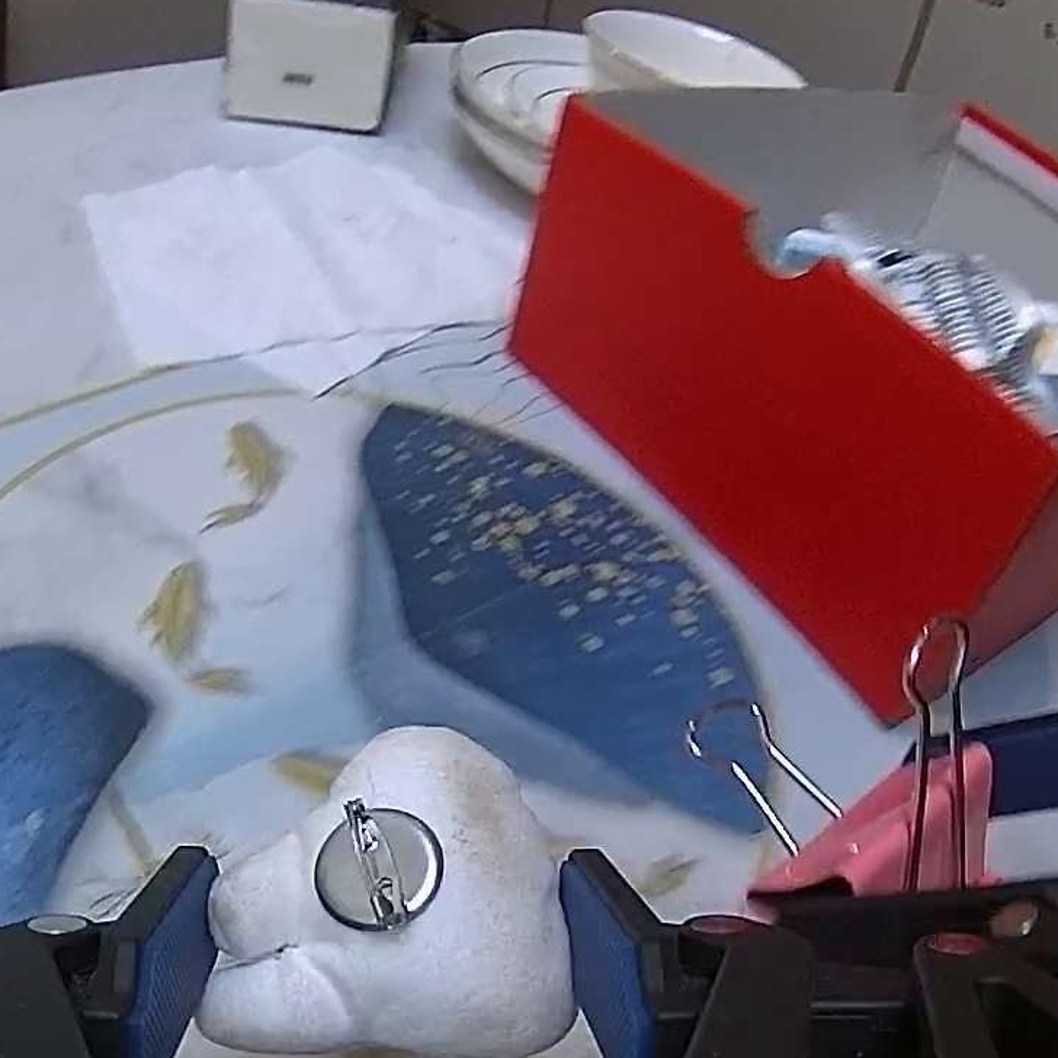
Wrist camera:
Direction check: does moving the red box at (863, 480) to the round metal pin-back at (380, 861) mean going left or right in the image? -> left
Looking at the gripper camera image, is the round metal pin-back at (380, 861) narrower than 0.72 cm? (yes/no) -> no
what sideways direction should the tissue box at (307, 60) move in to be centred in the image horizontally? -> right
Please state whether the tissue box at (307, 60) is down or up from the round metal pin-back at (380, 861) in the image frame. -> up
